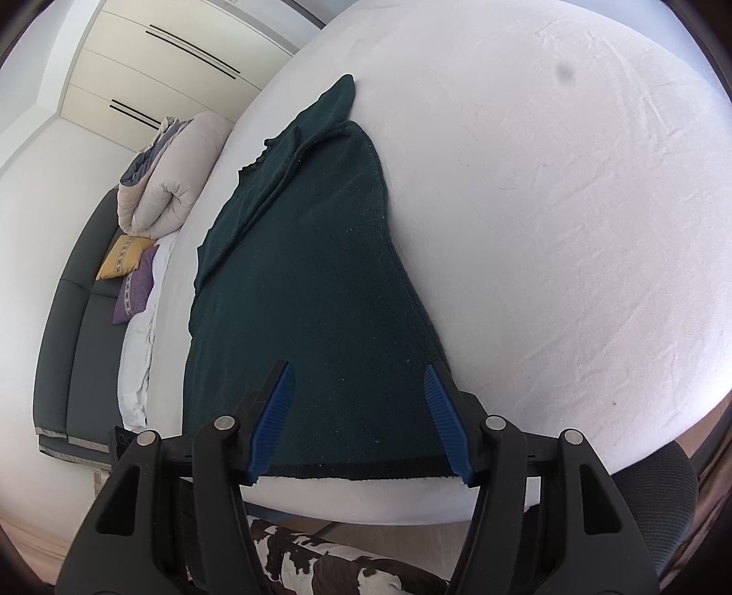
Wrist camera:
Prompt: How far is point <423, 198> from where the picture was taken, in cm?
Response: 20.3

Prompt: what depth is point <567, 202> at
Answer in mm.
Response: 119

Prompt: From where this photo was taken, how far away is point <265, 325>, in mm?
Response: 306

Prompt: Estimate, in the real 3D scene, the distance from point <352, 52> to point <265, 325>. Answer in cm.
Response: 60.8

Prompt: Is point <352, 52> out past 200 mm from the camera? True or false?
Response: True

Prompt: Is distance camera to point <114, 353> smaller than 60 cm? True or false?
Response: False

